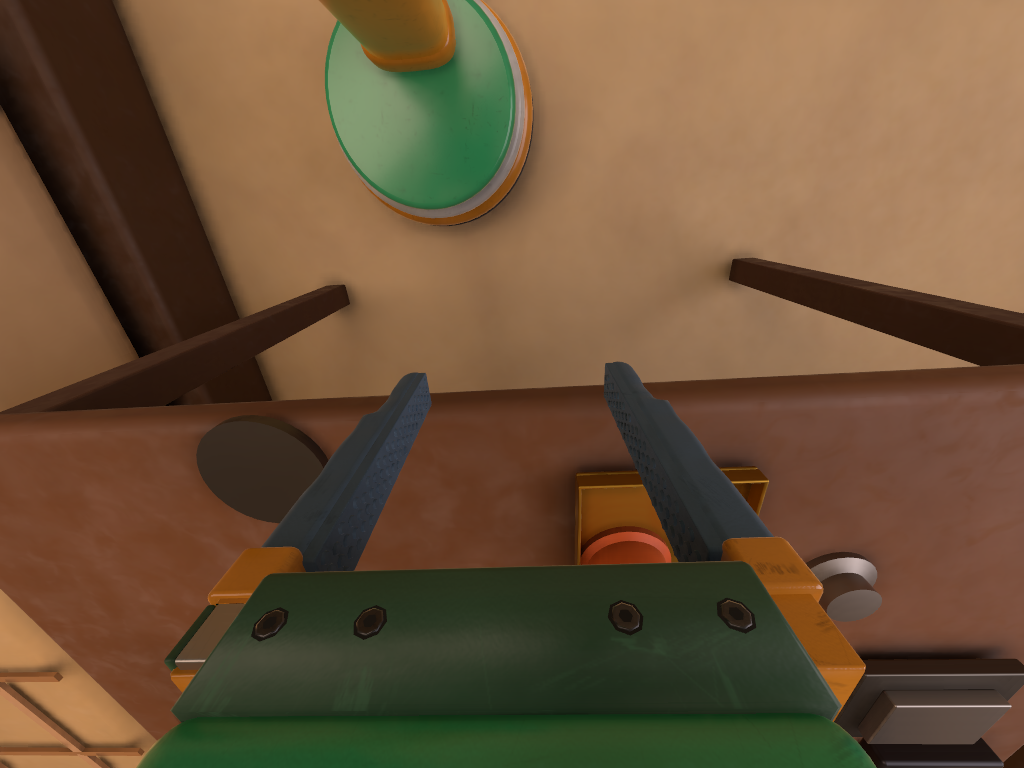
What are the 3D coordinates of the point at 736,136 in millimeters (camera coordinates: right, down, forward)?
(519, -572, 837)

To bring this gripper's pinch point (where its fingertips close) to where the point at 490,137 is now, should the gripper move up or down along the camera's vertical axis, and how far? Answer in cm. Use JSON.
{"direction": "up", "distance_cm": 46.5}

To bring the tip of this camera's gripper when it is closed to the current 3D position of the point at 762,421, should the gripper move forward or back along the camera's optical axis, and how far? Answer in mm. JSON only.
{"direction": "forward", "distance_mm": 101}

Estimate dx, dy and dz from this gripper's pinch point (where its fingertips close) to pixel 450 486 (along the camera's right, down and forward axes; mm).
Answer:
(-53, 86, 136)

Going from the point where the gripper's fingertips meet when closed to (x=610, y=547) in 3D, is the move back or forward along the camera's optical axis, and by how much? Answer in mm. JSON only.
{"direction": "forward", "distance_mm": 133}

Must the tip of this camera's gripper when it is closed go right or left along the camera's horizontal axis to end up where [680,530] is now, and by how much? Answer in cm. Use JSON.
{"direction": "right", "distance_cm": 3.8}

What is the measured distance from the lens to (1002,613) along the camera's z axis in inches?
14.02

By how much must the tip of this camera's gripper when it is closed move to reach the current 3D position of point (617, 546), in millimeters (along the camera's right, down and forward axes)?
(85, 134, 131)

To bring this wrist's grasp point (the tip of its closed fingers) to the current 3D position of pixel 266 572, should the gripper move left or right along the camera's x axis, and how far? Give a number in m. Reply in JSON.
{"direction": "left", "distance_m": 0.050}

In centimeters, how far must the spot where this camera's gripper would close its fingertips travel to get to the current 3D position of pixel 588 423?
12.3

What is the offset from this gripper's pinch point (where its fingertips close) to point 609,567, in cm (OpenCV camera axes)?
(1.4, 3.0, -11.0)

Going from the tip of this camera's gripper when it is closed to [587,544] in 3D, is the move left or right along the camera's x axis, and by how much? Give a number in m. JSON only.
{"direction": "right", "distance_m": 0.064}

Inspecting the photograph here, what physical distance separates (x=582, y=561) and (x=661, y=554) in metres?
0.066

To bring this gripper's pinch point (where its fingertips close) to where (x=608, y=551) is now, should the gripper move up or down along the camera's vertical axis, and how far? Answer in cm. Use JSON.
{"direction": "down", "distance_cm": 13.8}

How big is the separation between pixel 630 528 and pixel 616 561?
0.031 metres

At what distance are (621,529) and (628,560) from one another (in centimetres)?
2.6

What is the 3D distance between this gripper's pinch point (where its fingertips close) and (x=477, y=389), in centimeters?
97.7

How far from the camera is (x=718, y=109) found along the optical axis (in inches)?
32.13

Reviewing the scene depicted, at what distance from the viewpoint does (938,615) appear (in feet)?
1.181

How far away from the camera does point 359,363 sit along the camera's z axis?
1110mm
